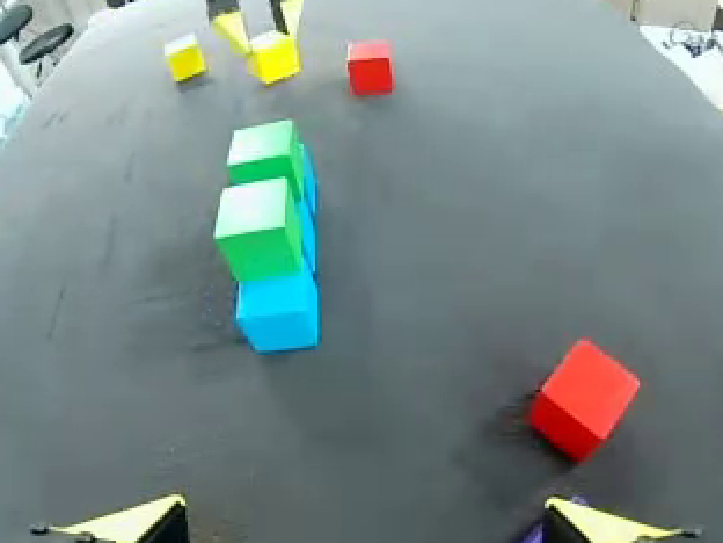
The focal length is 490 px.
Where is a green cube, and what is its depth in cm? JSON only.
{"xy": [256, 235], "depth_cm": 18.6}
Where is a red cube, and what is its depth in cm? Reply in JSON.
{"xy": [585, 397], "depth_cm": 16.3}
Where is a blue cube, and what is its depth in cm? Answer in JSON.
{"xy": [276, 307], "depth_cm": 20.0}
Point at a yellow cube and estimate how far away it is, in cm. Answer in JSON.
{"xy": [276, 52], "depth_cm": 32.7}
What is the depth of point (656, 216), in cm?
24.0
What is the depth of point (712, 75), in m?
1.325
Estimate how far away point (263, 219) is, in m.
0.187
